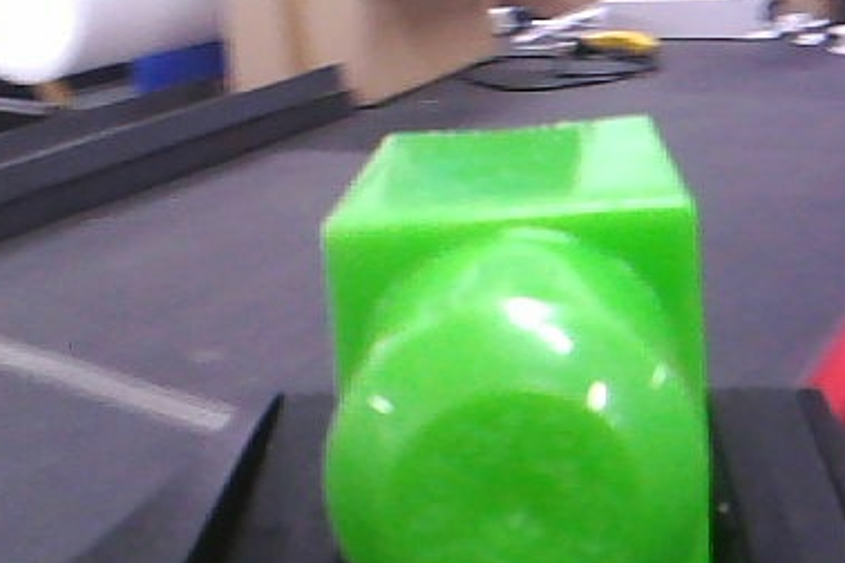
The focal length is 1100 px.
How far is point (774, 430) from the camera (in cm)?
10.5
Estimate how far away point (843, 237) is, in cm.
103.1
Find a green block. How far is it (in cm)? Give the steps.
Location: (517, 445)
Opposite edges: (333, 432), (706, 425)
Size in pixels = √((706 - 333)² + (432 - 425)²) = 373 px
Actual size ≈ 2.8 cm
Distance = focal length × actual size / size in pixels = 1100 × 2.8 / 373 = 8.3 cm
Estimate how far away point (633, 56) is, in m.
2.176
